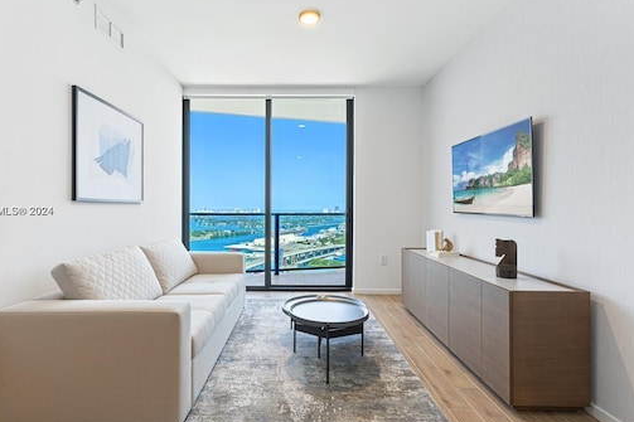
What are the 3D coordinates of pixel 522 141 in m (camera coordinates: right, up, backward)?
(1.43, 0.48, -2.62)

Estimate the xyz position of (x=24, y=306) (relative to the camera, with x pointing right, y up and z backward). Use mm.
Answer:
(-1469, -481, -1708)

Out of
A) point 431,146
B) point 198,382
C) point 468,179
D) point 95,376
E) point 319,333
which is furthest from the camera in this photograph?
point 431,146

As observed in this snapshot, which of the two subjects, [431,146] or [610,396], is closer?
[610,396]

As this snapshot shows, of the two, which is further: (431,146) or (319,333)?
(431,146)

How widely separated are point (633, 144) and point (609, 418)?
1.41 m

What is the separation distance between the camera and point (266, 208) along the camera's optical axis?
16.0 feet

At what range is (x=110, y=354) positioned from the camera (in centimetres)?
169

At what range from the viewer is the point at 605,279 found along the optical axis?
198cm

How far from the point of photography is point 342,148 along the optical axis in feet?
16.4

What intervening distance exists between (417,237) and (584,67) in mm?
2938

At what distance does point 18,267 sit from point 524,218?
10.5ft

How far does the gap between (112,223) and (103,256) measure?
63 cm

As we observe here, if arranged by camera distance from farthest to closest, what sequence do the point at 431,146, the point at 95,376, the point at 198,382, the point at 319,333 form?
the point at 431,146
the point at 319,333
the point at 198,382
the point at 95,376

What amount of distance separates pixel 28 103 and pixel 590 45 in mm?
3146

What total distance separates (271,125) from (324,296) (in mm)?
2618

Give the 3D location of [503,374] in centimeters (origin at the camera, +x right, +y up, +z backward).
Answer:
(107, -95, -214)

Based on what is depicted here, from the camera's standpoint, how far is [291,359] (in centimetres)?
268

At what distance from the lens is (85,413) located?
1.70m

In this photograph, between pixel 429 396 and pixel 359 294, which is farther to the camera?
pixel 359 294

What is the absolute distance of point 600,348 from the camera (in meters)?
2.03

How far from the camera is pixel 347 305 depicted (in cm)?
301

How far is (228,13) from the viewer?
2.81 meters
